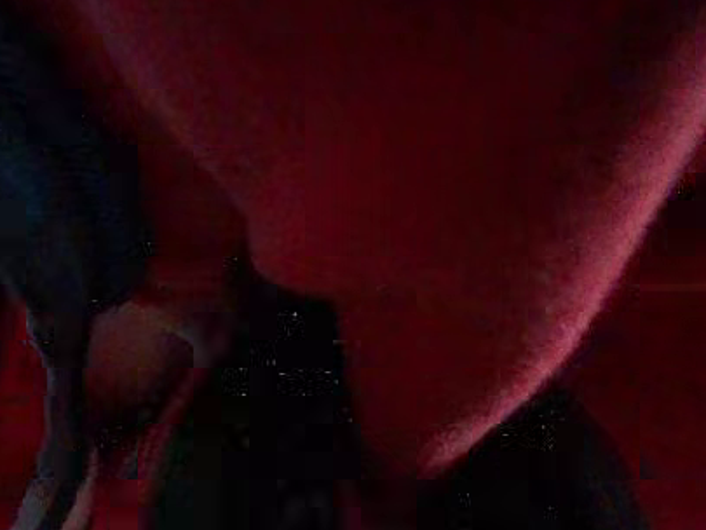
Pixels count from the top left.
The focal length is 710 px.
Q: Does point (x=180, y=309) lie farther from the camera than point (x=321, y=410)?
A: Yes.
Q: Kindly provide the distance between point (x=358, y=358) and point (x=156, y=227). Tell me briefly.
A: The distance from point (x=358, y=358) to point (x=156, y=227) is 31 millimetres.
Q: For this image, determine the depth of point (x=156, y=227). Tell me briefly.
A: Point (x=156, y=227) has a depth from the camera of 80 millimetres.
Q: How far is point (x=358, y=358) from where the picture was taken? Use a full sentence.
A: From the viewpoint of this photo, point (x=358, y=358) is 63 millimetres away.
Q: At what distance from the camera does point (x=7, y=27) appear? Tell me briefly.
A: Point (x=7, y=27) appears at a camera distance of 62 millimetres.
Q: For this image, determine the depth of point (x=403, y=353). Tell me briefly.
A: The picture puts point (x=403, y=353) at a depth of 60 millimetres.
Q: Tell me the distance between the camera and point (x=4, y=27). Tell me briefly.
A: The scene depth at point (x=4, y=27) is 62 millimetres.
